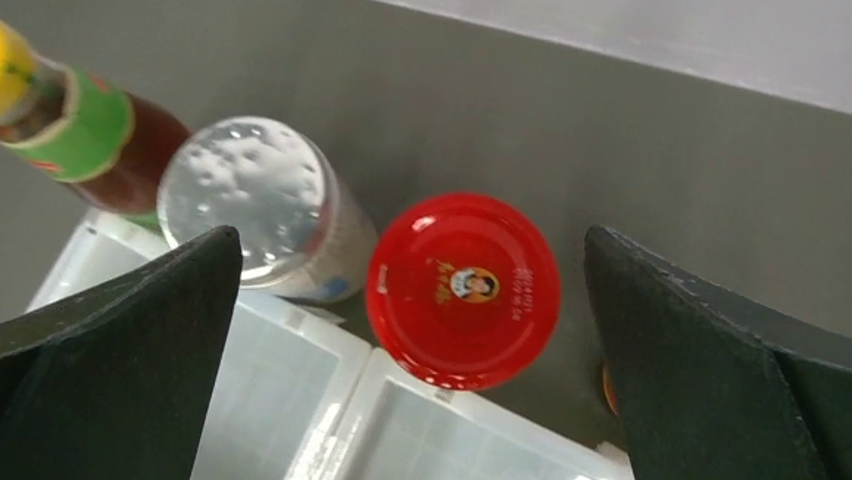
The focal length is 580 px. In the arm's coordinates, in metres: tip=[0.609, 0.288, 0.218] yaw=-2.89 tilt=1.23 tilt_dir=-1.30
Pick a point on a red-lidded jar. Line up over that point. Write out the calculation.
Red-lidded jar: pixel (464, 280)
Spot straight below the gripper: (421, 272)
Error right in the image ≈ 0.015 m
Error up in the image ≈ -0.003 m
Image right, in the arm's axes = (cos(yaw), sin(yaw)) = (cos(-2.89), sin(-2.89)) = (-0.969, -0.249)
Image up, in the arm's axes = (-sin(yaw), cos(yaw)) = (0.249, -0.969)
Move = error right × image right + error up × image up = 0.015 × (-0.969, -0.249) + (-0.003) × (0.249, -0.969) = (-0.015, -0.001) m
Goal = tip + move = (0.609, 0.288) + (-0.015, -0.001) = (0.594, 0.287) m
Distance to move = √((-0.015)² + (-0.001)²) = 0.015 m
Lined up to begin with (within 0.02 m)? 0.015 < 0.02, so yes
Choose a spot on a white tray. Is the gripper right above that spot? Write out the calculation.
White tray: pixel (415, 446)
Spot straight below the gripper: (421, 272)
Error right in the image ≈ -0.008 m
Error up in the image ≈ -0.068 m
Image right, in the arm's axes = (cos(yaw), sin(yaw)) = (cos(-2.89), sin(-2.89)) = (-0.969, -0.249)
Image up, in the arm's axes = (-sin(yaw), cos(yaw)) = (0.249, -0.969)
Move = error right × image right + error up × image up = -0.008 × (-0.969, -0.249) + (-0.068) × (0.249, -0.969) = (-0.009, 0.068) m
Goal = tip + move = (0.609, 0.288) + (-0.009, 0.068) = (0.600, 0.356) m
Distance to move = √((-0.009)² + 0.068²) = 0.069 m
Lined up (within 0.02 m)? 0.069 ≥ 0.02, so no
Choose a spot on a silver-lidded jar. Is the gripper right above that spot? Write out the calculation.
Silver-lidded jar: pixel (247, 174)
Spot straight below the gripper: (421, 272)
Error right in the image ≈ -0.057 m
Error up in the image ≈ 0.030 m
Image right, in the arm's axes = (cos(yaw), sin(yaw)) = (cos(-2.89), sin(-2.89)) = (-0.969, -0.249)
Image up, in the arm's axes = (-sin(yaw), cos(yaw)) = (0.249, -0.969)
Move = error right × image right + error up × image up = -0.057 × (-0.969, -0.249) + 0.030 × (0.249, -0.969) = (0.063, -0.015) m
Goal = tip + move = (0.609, 0.288) + (0.063, -0.015) = (0.672, 0.273) m
Distance to move = √(0.063² + (-0.015)²) = 0.065 m
Lined up (within 0.02 m)? 0.065 ≥ 0.02, so no
